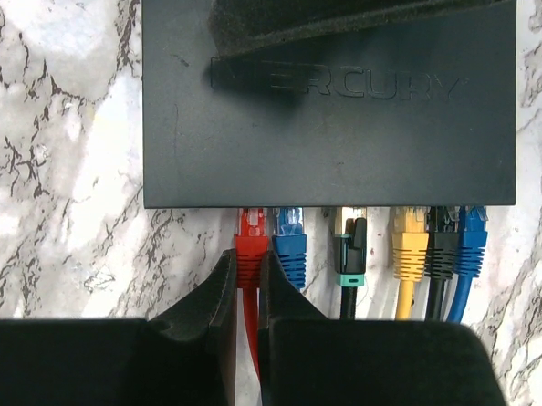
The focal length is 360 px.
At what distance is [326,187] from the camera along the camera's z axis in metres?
0.141

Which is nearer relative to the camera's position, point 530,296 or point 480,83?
point 480,83

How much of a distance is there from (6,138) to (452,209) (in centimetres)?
19.3

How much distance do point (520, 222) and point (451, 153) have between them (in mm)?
74

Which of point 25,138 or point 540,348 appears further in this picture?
point 540,348

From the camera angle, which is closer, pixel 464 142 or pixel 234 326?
pixel 234 326

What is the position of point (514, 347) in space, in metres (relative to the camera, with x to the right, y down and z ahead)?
(0.130, 0.077, 0.188)

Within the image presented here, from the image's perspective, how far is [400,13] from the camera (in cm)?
8.5

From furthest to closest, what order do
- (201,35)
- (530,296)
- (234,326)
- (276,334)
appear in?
(530,296), (201,35), (234,326), (276,334)

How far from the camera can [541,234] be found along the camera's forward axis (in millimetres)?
192

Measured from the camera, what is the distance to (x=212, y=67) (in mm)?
134

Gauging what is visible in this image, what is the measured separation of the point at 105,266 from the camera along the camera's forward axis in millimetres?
147

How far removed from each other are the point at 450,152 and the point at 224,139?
0.314 feet

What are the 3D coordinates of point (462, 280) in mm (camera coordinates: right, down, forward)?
(90, 37, 167)

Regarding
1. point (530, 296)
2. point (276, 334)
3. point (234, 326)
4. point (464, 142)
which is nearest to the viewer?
point (276, 334)

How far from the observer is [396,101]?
0.485ft

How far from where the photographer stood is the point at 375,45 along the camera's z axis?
0.147m

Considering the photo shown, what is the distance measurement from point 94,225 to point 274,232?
75 mm

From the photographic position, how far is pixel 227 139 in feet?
0.439

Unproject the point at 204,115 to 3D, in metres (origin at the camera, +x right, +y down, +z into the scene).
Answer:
(-0.024, -0.032, 0.133)

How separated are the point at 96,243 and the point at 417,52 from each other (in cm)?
15.5

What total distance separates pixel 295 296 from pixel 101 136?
107 millimetres

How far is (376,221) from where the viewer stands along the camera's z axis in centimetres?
17.2
